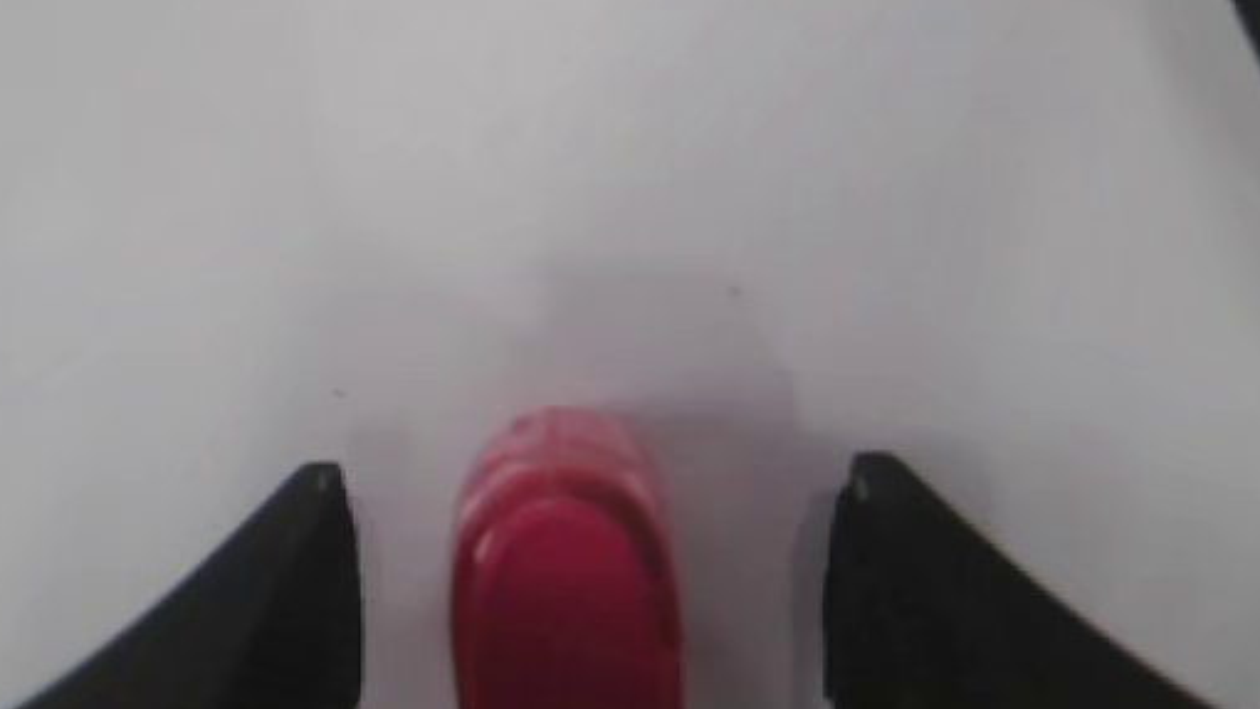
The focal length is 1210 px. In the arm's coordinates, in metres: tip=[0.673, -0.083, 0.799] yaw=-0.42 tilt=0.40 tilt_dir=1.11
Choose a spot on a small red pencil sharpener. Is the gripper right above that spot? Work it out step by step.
Small red pencil sharpener: at (564, 584)
Where the gripper would land: (589, 494)
Error right in the picture ≈ -0.003 m
Error up in the picture ≈ -0.003 m
Picture right, in the arm's axes = (cos(yaw), sin(yaw)) = (cos(-0.42), sin(-0.42)) = (0.913, -0.408)
Picture up, in the arm's axes = (-sin(yaw), cos(yaw)) = (0.408, 0.913)
Move = error right × picture right + error up × picture up = -0.003 × (0.913, -0.408) + (-0.003) × (0.408, 0.913) = (-0.004, -0.002) m
New position = tip + move = (0.673, -0.083) + (-0.004, -0.002) = (0.669, -0.085) m
Length of the move = √((-0.004)² + (-0.002)²) = 0.004 m
Lined up (within 0.02 m)? 0.004 < 0.02, so yes
